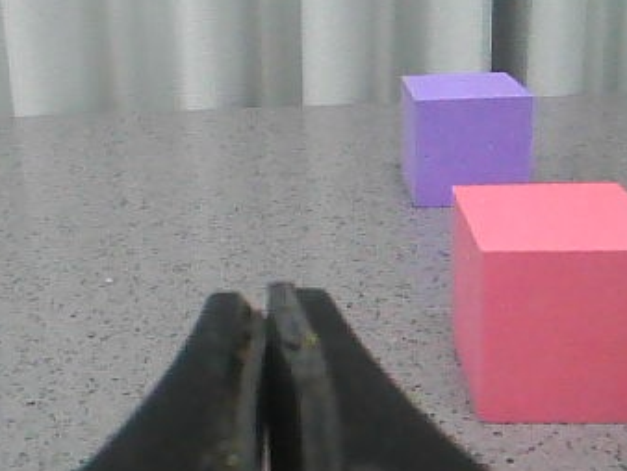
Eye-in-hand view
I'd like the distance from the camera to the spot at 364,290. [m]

about 0.399 m

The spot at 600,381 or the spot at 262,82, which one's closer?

the spot at 600,381

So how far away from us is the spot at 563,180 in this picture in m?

about 0.526 m

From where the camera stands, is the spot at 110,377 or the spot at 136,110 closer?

the spot at 110,377

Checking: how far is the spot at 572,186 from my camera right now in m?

about 0.334 m

